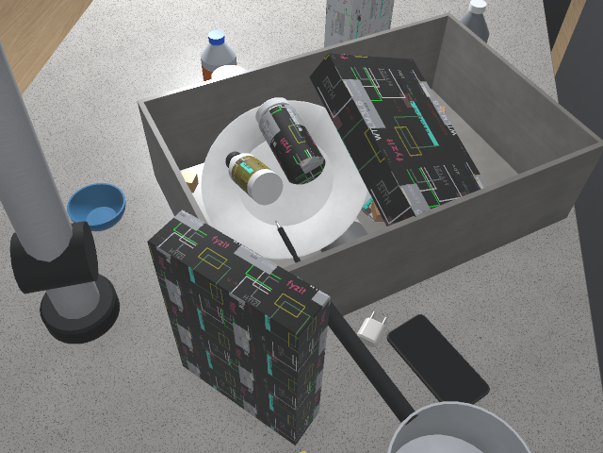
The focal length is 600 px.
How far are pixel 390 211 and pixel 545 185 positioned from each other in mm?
256

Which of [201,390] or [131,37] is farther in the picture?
[131,37]

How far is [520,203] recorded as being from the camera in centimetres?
91.0

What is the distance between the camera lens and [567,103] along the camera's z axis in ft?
6.141

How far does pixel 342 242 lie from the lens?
89.6cm

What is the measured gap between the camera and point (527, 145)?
1050 mm

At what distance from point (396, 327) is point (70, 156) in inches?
26.23

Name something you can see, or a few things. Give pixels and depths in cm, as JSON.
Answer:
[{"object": "plug", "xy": [371, 331], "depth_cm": 86.3}, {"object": "phone", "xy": [437, 361], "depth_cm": 84.7}, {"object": "jar", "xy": [289, 141], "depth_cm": 88.9}, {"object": "bowl", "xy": [97, 206], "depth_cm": 102.3}]

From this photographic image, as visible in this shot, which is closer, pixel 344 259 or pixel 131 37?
pixel 344 259

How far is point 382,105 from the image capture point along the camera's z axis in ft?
2.923

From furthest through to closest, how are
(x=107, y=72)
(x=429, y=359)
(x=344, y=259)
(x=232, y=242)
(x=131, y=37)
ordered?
(x=131, y=37) → (x=107, y=72) → (x=429, y=359) → (x=344, y=259) → (x=232, y=242)

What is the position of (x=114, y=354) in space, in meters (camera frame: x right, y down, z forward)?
(-0.265, 0.181, 0.854)

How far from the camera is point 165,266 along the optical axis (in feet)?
2.109

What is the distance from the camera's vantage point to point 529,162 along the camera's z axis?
1060mm

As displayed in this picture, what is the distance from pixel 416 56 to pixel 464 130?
0.560 feet

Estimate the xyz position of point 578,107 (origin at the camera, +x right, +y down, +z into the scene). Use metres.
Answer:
(0.811, -0.350, 1.770)

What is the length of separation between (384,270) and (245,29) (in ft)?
2.533

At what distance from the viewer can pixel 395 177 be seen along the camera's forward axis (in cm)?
82.0
